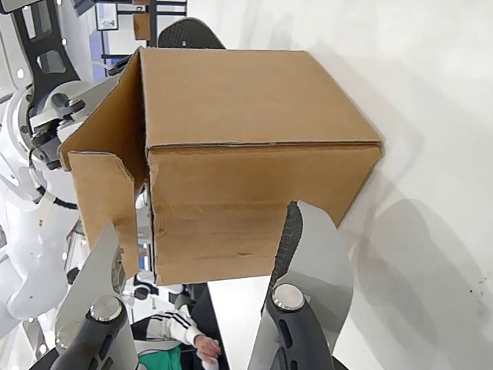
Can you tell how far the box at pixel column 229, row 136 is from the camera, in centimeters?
10.2 cm
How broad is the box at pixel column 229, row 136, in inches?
4.3 in
